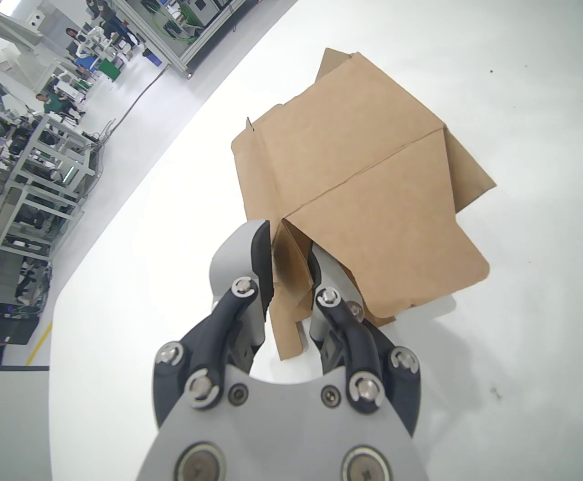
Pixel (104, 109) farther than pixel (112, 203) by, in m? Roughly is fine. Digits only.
2.01
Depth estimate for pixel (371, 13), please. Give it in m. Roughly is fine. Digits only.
0.23
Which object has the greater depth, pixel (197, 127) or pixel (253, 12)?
pixel (253, 12)
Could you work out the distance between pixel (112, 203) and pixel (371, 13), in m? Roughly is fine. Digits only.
2.88
